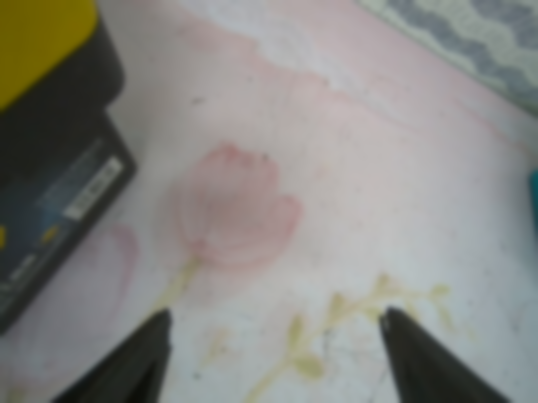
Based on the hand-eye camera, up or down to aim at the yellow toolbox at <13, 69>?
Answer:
Up
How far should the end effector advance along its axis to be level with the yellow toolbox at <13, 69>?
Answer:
About 1.1 centimetres
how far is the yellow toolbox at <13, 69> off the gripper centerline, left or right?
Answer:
Left by 7.7 centimetres
